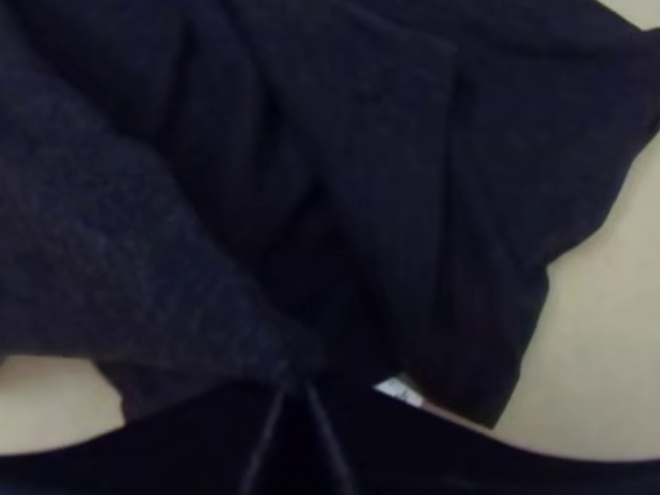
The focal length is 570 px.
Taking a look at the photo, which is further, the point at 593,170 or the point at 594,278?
the point at 594,278

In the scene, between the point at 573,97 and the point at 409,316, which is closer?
the point at 409,316

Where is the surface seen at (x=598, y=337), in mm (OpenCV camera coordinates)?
(122, 41, 234)

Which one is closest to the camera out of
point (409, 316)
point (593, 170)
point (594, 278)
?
point (409, 316)

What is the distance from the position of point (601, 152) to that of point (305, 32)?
0.131m

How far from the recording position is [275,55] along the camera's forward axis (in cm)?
20.5

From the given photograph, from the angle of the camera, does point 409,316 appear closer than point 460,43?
Yes

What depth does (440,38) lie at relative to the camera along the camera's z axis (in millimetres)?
212

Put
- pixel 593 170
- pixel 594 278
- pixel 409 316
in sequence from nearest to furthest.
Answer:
pixel 409 316
pixel 593 170
pixel 594 278

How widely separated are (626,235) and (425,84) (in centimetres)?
12.2

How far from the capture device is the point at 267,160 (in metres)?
0.203

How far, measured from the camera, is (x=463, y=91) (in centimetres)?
21.6

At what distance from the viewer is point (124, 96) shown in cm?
20.7

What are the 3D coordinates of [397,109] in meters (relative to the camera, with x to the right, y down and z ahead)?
(0.026, -0.052, 0.207)

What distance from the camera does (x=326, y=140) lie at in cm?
20.1

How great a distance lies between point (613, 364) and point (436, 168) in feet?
0.419

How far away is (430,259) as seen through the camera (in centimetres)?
19.7

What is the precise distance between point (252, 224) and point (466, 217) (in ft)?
0.256

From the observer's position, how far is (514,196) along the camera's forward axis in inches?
8.32

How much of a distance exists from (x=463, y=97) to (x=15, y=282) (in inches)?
7.30

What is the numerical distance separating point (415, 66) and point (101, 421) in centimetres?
18.9

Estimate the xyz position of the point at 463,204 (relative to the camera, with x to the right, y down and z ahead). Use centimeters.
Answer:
(4.9, -1.6, 20.6)

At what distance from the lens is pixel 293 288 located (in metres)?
0.199
